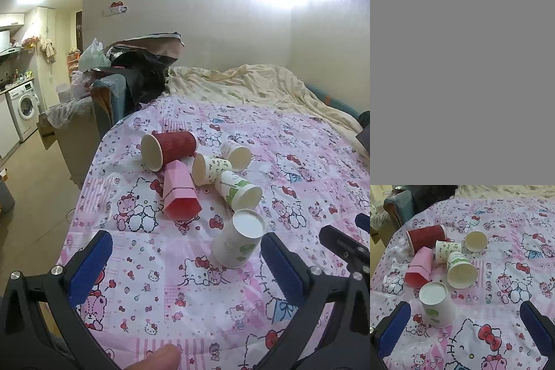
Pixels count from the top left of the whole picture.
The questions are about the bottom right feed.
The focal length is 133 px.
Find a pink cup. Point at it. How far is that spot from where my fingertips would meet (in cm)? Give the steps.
Where the fingertips would meet: pixel (465, 301), depth ≈ 12.9 cm
Pink cup: pixel (419, 268), depth ≈ 32.2 cm
Ahead = object depth - fingertip depth = 32.2 - 12.9 = 19.3 cm
Right of the fingertips ≈ -11.4 cm
Down from the fingertips ≈ -2.7 cm
Straight-line distance = √(ahead² + right² + down²) = √(19.3² + (-11.4)² + (-2.7)²) = 22.6 cm
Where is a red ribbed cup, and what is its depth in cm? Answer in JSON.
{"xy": [426, 238], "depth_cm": 41.0}
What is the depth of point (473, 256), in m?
0.408
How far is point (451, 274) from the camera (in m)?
0.296
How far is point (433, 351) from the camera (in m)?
0.204
